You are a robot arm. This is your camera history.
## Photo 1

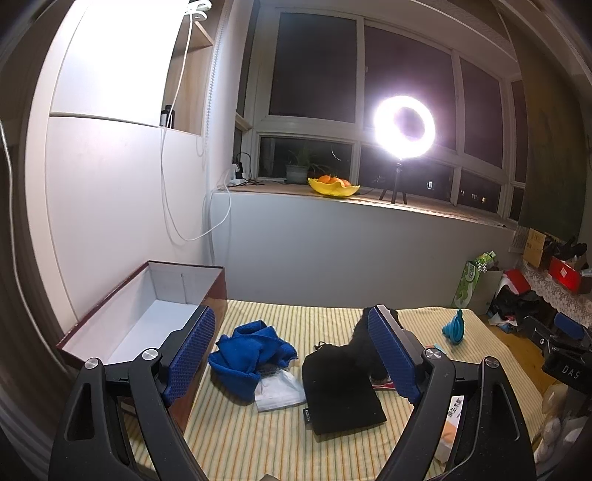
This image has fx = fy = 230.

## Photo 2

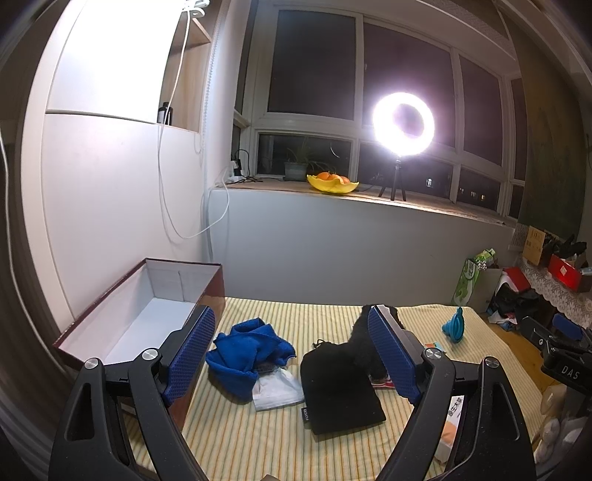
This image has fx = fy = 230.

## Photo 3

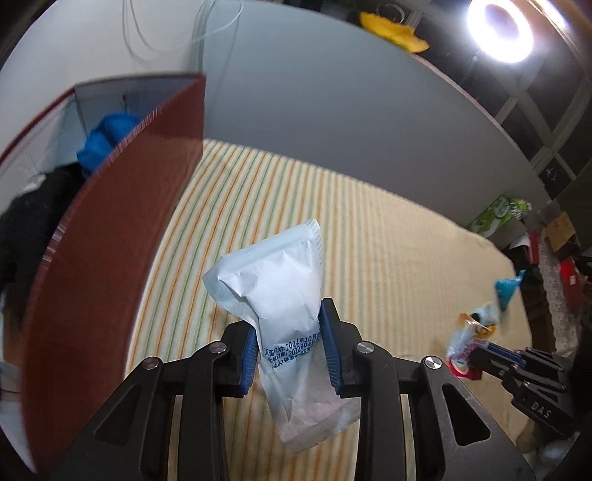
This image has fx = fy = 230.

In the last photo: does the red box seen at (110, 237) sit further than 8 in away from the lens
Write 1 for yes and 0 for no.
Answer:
0
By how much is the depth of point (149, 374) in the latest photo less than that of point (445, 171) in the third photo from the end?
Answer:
54.7 in
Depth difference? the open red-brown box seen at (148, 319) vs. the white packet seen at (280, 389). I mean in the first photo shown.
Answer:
4.5 in
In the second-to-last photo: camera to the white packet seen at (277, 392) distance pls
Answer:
10.7 in
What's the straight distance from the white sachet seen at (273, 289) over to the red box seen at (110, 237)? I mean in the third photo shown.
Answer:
4.0 in
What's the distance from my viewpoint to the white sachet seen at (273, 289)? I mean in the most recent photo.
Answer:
4.3 in
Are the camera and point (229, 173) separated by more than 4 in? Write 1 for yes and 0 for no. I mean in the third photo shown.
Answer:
1
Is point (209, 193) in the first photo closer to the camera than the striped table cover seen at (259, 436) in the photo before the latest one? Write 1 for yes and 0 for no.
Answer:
0
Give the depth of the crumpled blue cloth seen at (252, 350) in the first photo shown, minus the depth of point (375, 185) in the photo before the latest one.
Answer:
-47.0 in
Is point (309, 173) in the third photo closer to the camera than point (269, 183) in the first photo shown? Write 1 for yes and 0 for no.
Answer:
1
